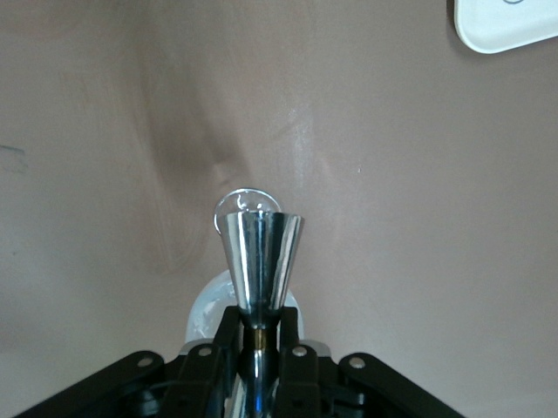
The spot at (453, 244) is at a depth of 15.2 in.
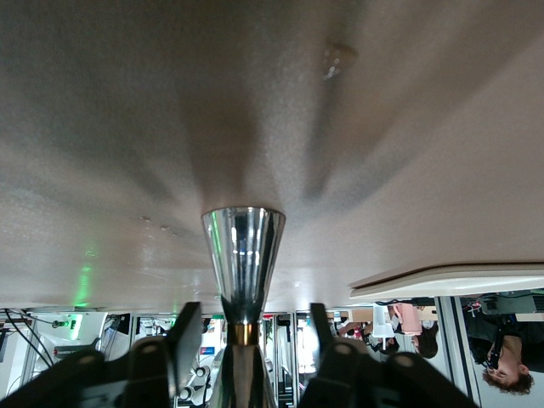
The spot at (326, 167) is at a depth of 4.2 in.
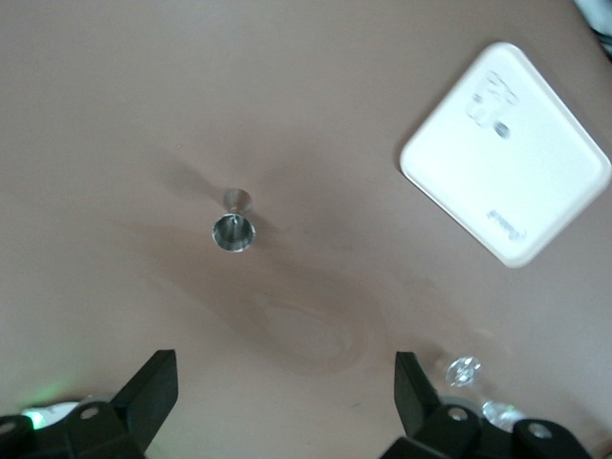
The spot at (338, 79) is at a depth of 19.2 in.
